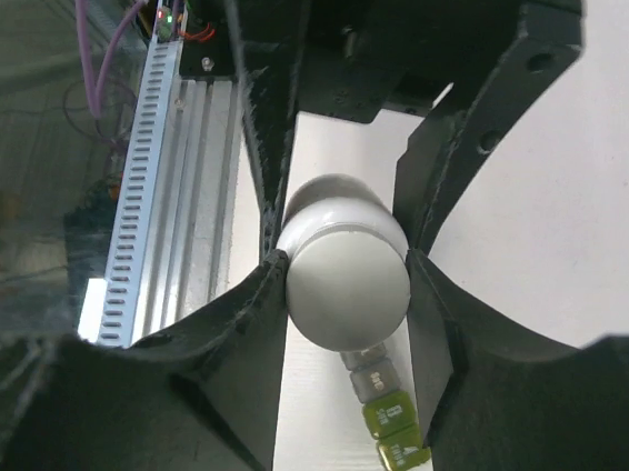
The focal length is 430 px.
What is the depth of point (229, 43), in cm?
49.7
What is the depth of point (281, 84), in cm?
13.4
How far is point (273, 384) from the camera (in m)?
0.12
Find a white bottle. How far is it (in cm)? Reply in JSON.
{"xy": [346, 246], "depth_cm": 12.8}
